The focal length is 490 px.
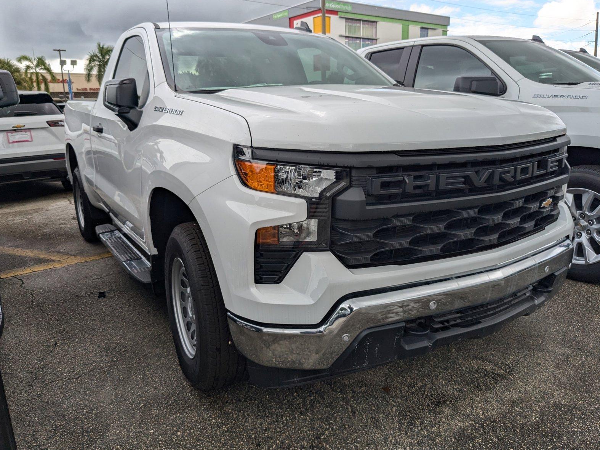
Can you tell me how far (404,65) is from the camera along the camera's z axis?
506cm

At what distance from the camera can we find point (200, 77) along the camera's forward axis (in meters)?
2.91

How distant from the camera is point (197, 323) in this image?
2.18 metres

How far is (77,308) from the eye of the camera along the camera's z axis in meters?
3.66

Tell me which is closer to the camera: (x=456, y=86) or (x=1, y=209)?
(x=456, y=86)

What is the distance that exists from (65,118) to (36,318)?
2.65 meters

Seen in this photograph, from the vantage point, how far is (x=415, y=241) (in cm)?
200

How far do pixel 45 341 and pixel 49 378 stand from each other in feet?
1.65

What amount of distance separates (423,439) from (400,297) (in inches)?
29.4

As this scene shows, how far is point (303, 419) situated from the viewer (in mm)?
2338

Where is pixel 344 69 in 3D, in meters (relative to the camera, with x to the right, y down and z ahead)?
(0.32, -1.12, 3.50)

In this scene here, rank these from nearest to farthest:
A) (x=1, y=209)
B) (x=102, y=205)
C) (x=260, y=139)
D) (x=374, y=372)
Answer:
(x=260, y=139) → (x=374, y=372) → (x=102, y=205) → (x=1, y=209)

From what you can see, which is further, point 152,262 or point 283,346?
point 152,262

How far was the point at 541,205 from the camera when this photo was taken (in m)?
2.44

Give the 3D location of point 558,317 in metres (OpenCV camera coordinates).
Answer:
(1.78, 0.63, 3.35)

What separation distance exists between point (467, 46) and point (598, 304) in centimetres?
250

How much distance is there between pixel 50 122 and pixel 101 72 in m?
26.7

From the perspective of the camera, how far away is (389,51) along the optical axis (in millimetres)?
5271

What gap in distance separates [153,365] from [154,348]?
22 cm

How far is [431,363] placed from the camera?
9.17 ft

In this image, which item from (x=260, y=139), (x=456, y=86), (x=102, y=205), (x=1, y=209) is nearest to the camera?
(x=260, y=139)

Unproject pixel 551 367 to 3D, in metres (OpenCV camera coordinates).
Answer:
(1.41, 0.80, 2.74)

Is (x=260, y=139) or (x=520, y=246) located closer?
(x=260, y=139)
